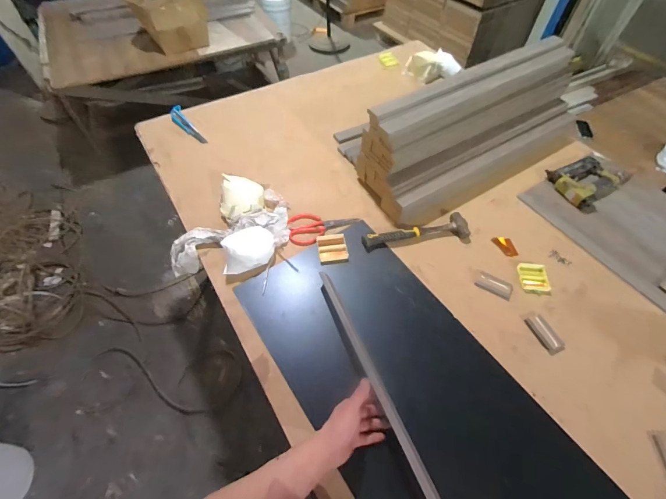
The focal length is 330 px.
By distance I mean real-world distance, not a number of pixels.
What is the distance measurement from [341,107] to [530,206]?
688 mm

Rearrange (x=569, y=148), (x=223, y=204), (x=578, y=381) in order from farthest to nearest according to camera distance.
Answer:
(x=569, y=148)
(x=223, y=204)
(x=578, y=381)

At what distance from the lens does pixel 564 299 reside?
755 millimetres

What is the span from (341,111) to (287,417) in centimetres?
96.5

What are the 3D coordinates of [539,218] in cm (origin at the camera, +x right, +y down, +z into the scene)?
(55.3, -8.2, 88.4)

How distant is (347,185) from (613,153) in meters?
1.738

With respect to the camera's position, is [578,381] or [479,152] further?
[479,152]

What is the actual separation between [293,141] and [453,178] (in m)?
0.517

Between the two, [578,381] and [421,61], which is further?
[421,61]

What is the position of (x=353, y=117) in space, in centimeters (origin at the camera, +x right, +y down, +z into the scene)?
(7.1, -45.4, 113.0)

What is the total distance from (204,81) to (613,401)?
274.7cm

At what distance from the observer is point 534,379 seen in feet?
2.183

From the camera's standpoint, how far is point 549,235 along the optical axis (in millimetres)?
853

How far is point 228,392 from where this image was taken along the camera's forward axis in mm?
1447

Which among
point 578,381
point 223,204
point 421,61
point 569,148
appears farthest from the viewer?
point 421,61

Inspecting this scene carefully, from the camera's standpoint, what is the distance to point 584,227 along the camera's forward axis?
874 millimetres

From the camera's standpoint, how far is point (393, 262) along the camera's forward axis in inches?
31.66

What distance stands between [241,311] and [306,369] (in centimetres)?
18.8

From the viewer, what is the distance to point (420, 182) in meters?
0.856

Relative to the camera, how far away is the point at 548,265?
801mm

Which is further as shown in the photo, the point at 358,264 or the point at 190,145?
the point at 190,145

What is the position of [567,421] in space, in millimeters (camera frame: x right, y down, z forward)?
(445, 327, 624)

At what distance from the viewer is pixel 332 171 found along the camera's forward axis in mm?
958
